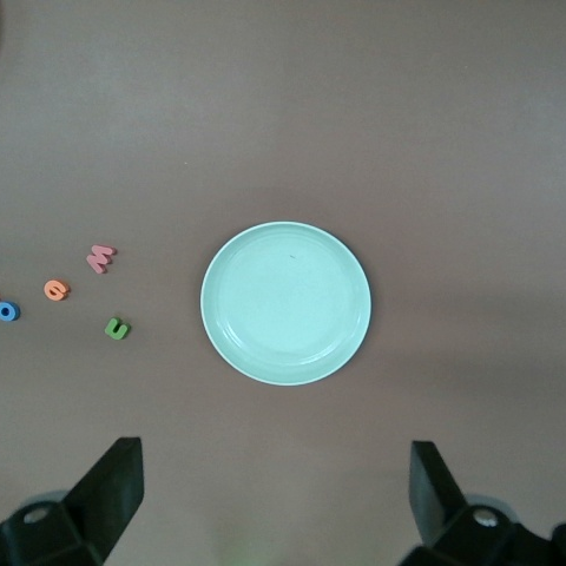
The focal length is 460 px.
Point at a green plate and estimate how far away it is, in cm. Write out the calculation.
Position in the image: (285, 295)
Edge pixels: (201, 303), (370, 303)
Size in the image = 370 − 201 = 169 px
True size ≈ 19.8 cm
Depth = focal length × true size / size in the image = 460 × 19.8 / 169 = 53.9 cm
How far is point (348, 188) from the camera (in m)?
0.522
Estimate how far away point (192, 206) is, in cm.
53.5
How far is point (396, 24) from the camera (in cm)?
48.0
